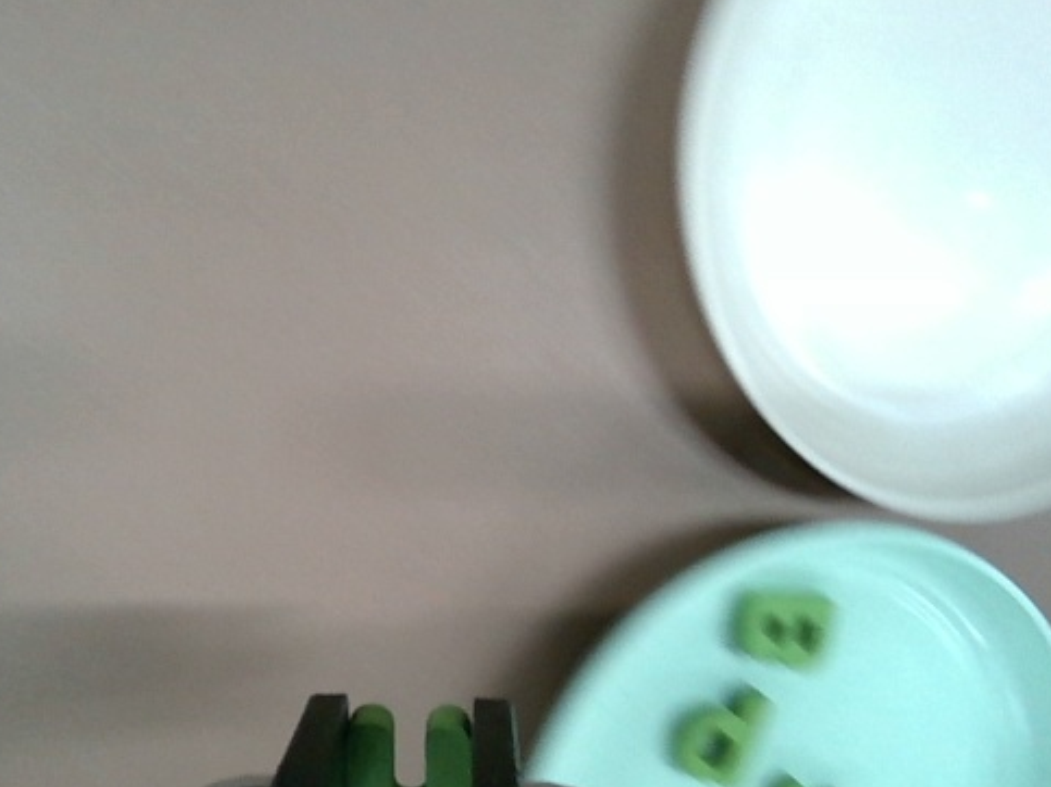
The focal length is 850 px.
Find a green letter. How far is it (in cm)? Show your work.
Position in the image: (712, 742)
Edges: (695, 775), (733, 699)
Size in pixels = sqrt((733 - 695)^2 + (775 - 699)^2) = 85 px
True size ≈ 2.7 cm
Depth = focal length * true size / size in pixels = 850 * 2.7 / 85 = 27.0 cm
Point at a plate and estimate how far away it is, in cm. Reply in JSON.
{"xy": [930, 709], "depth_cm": 28.7}
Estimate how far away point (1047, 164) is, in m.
0.276
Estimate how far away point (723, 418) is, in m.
0.264
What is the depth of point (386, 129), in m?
0.230
